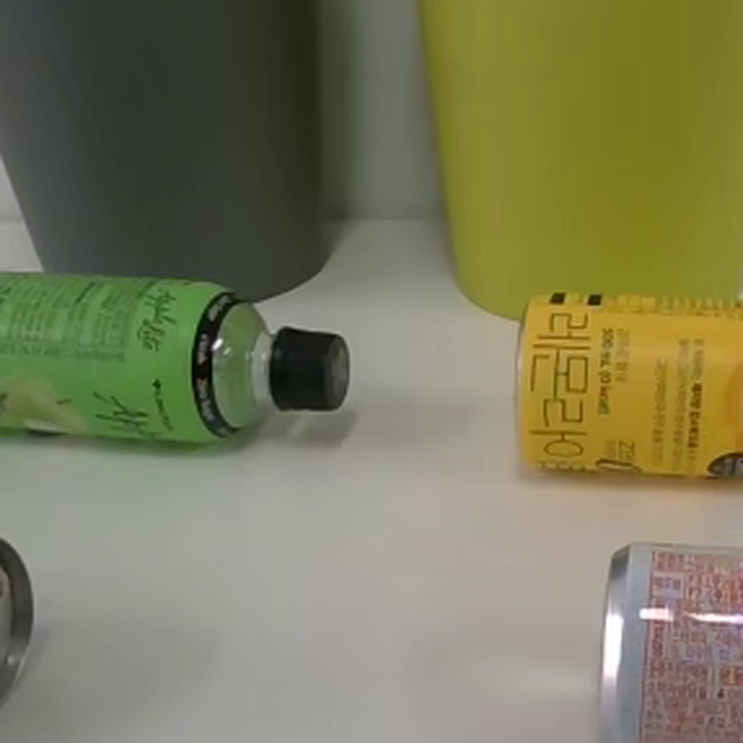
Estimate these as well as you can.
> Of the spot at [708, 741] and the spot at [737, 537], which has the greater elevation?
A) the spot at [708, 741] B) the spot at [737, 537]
A
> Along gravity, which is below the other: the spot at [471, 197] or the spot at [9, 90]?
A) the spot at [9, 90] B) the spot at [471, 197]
B
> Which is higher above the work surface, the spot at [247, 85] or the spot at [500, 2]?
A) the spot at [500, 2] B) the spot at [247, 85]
A
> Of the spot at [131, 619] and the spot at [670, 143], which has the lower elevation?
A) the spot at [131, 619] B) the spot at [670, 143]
A
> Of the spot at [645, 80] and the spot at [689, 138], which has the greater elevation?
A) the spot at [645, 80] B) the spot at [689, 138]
A
